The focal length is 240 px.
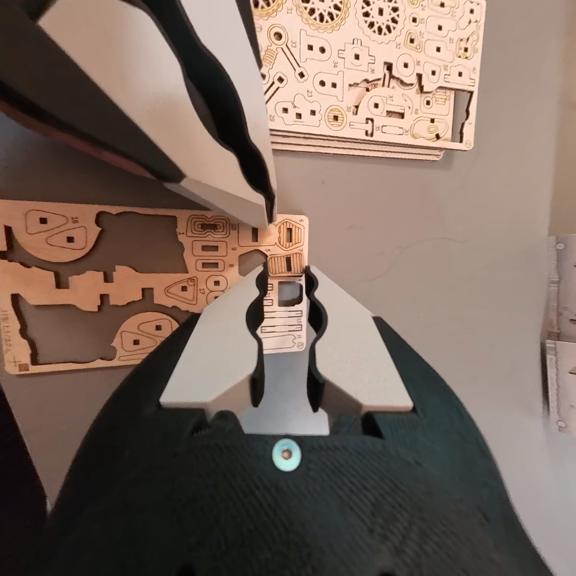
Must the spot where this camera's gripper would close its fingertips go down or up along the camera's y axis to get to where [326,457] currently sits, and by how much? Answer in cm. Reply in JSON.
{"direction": "down", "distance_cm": 4.9}

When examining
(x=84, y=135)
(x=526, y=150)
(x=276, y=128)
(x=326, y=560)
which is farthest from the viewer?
(x=526, y=150)

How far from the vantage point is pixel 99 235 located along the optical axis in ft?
0.44

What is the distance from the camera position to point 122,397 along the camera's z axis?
6.4cm

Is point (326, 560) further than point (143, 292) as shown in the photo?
No

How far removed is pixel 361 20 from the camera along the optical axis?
13.9 centimetres

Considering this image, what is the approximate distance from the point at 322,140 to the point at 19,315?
19.7 cm

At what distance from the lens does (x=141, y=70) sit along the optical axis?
0.208ft

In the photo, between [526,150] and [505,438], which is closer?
[526,150]

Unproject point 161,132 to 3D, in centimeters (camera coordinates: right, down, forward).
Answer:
(-3.7, -4.6, 7.1)

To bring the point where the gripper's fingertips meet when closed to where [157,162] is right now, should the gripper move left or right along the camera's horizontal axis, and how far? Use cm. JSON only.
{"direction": "left", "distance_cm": 3.9}

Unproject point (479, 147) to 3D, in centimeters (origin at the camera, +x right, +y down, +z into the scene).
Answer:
(14.2, -10.4, 17.9)

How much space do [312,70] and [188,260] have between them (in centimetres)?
13.0

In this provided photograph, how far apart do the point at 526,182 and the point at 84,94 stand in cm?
27.5

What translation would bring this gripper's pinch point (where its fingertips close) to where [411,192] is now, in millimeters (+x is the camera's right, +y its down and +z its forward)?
(87, -53, 19)

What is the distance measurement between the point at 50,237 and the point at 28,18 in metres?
0.12

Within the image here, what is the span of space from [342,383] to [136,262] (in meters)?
0.13

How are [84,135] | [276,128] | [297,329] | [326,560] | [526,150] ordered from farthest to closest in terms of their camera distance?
1. [526,150]
2. [297,329]
3. [276,128]
4. [84,135]
5. [326,560]

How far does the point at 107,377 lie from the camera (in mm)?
143

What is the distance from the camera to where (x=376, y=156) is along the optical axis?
0.534 feet

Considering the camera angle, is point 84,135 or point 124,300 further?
point 124,300

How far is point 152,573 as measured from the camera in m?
0.04

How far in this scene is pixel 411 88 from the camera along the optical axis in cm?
15.3

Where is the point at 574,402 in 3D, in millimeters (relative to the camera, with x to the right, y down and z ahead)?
(244, 98, 206)

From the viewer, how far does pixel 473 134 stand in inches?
6.38

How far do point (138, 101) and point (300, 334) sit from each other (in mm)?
139

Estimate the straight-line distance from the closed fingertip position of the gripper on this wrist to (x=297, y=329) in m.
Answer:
0.04
